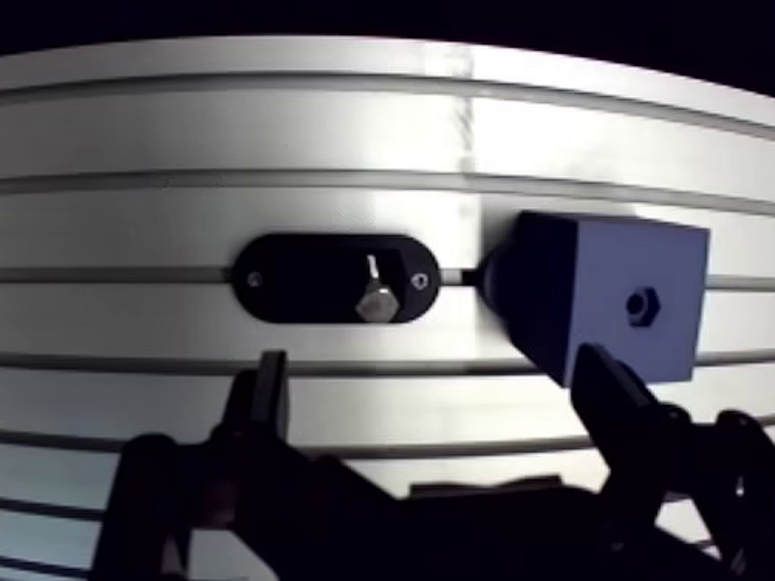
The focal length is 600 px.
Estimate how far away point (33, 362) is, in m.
0.312
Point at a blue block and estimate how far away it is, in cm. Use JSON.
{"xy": [611, 294], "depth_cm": 23.9}
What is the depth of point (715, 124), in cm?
30.0
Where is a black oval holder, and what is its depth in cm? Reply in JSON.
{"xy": [334, 278], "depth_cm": 29.0}
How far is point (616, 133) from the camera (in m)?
0.293
